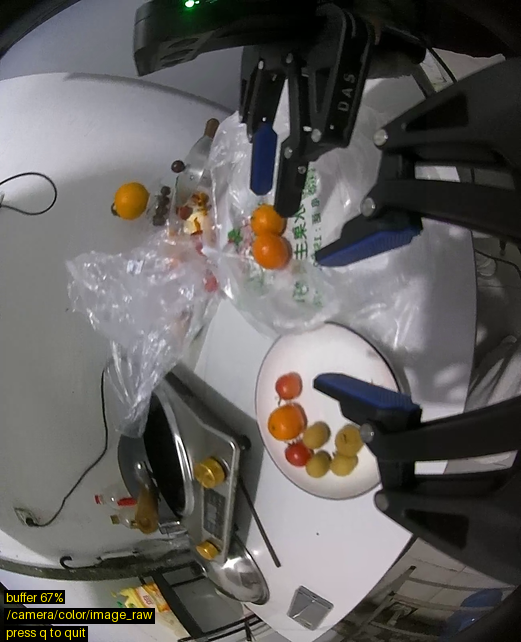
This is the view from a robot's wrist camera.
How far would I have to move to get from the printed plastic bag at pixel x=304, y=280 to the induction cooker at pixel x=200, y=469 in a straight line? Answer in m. They're about 0.262 meters apart.
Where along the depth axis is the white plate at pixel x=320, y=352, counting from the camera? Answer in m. Somewhere near 0.240 meters.
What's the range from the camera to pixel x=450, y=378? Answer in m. It's 0.143 meters away.
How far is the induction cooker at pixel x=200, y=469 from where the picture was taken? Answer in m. The induction cooker at pixel x=200, y=469 sits about 0.263 meters away.
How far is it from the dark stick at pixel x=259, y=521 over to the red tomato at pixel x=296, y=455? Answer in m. Straight line: 0.217 meters.
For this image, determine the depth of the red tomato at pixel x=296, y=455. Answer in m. Depth: 0.229 meters.
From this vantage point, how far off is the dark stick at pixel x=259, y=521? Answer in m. Roughly 0.313 meters from the viewpoint.
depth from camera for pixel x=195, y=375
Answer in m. It's 0.502 meters away.
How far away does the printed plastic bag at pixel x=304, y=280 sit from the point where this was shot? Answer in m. 0.271 meters.
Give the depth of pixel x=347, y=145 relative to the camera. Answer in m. 0.088 meters, roughly.
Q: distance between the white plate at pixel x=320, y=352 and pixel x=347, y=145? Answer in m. Roughly 0.190 meters in a straight line.
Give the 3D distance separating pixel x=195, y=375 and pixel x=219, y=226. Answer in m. Looks like 0.315 meters.
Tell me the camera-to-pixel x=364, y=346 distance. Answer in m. Looks like 0.186 meters.
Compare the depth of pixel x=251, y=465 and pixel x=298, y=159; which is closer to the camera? Pixel x=298, y=159 is the nearer one.
